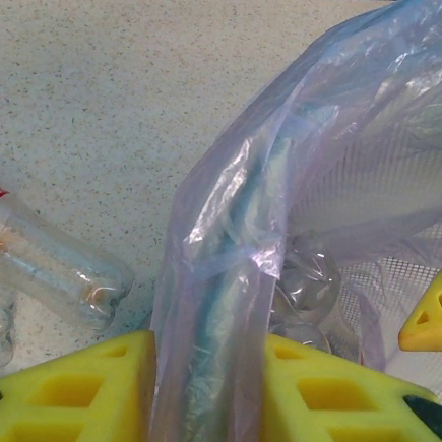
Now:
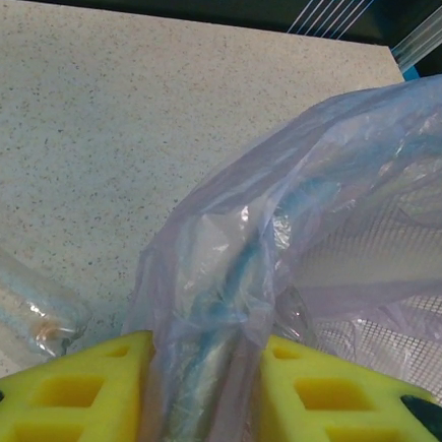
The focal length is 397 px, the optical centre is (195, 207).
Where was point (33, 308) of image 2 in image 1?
[79, 275]
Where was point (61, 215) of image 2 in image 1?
[95, 189]
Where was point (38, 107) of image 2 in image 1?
[61, 88]
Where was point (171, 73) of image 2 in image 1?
[185, 46]
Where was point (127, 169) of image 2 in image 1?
[152, 141]
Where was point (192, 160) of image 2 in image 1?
[214, 127]
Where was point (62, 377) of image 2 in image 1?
on the gripper
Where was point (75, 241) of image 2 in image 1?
[110, 212]
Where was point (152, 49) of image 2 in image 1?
[165, 24]
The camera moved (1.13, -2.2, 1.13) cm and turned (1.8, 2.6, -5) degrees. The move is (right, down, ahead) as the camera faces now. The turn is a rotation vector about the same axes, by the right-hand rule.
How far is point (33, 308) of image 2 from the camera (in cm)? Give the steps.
Match in image 1: (79, 275)
Lens distortion: small
Without the rotation = (79, 275) rotated by (-1.8, -2.6, 5) degrees = (52, 278)
Shift in y = 278 - 308 = -30 px
Pixels from centre = 278 - 207 = 71 px
Depth = (focal length · move down - pixels from centre · move ahead) / shift = (397 · (-2.2) - 71 · 1.13) / (-30) = (-873.4 - 80.23) / (-30) = -953.63 / (-30) = 31.8 cm
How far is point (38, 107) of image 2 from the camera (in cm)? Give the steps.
Match in image 1: (61, 88)
Lens distortion: small
Without the rotation = (61, 88) rotated by (-1.8, -2.6, 5) degrees = (52, 88)
Shift in y = 88 - 107 = -19 px
Pixels from centre = 88 - 207 = -119 px
Depth = (focal length · move down - pixels from centre · move ahead) / shift = (397 · (-2.2) - (-119) · 1.13) / (-19) = (-873.4 - (-134.47)) / (-19) = -738.93 / (-19) = 38.9 cm
